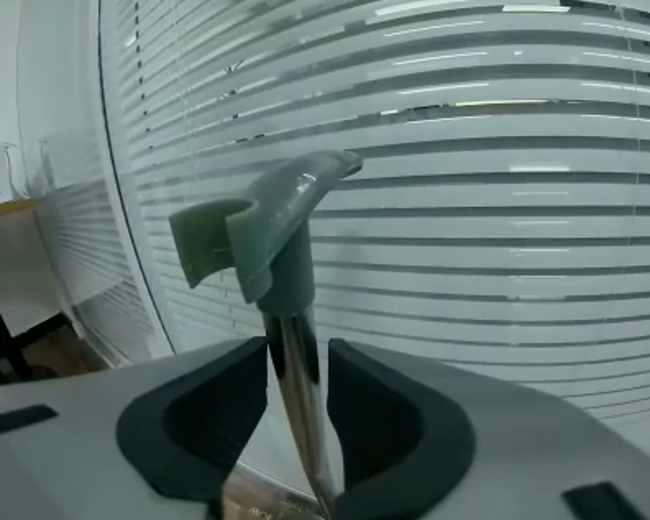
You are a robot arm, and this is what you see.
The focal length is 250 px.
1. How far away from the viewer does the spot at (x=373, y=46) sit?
125 mm
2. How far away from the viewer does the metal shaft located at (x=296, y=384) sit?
103 mm
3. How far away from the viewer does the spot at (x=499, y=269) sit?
158 mm
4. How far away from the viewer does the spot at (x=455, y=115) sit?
129 mm
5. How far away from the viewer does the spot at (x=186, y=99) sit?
190 mm
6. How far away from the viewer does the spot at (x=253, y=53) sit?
151 mm
